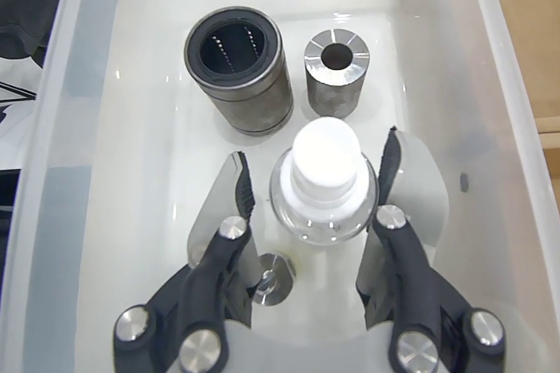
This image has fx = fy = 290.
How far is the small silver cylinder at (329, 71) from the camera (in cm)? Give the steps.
Physical size ≈ 3.4 cm
Endpoints: (305, 68), (365, 76)
Size in pixels = √((365 − 305)² + (76 − 68)²) = 61 px
Depth = focal length × physical size / size in pixels = 290 × 3.4 / 61 = 16.2 cm
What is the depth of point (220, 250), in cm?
8.0
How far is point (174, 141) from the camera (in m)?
0.208
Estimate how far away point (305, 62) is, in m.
0.167
